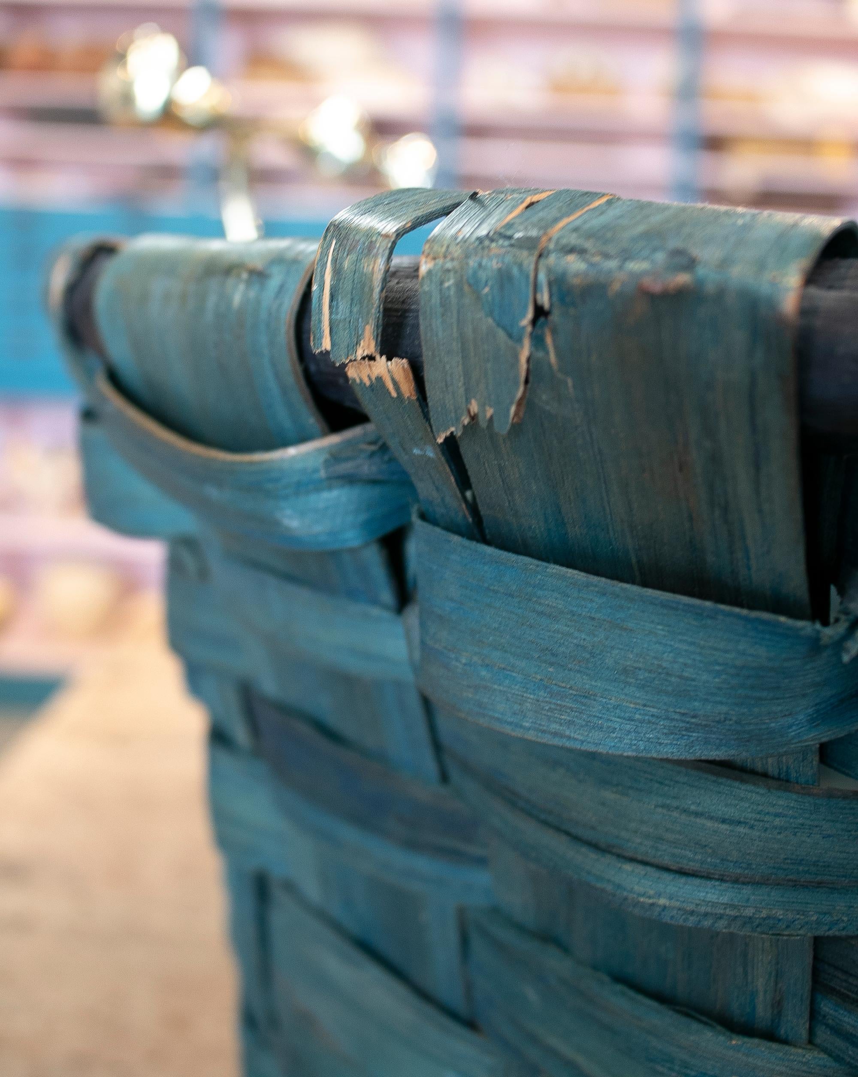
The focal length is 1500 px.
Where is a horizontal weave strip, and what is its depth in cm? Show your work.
Location: (268, 480)
Opposite edges: (110, 438), (407, 513)
Apparent size = sqrt((407 - 110)**2 + (513 - 438)**2) = 306 px
True size ~ 5.5 cm
Depth = focal length * true size / apparent size = 1500 * 5.5 / 306 = 27.0 cm
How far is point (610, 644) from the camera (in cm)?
22.8
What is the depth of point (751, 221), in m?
0.207
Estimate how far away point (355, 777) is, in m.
0.307
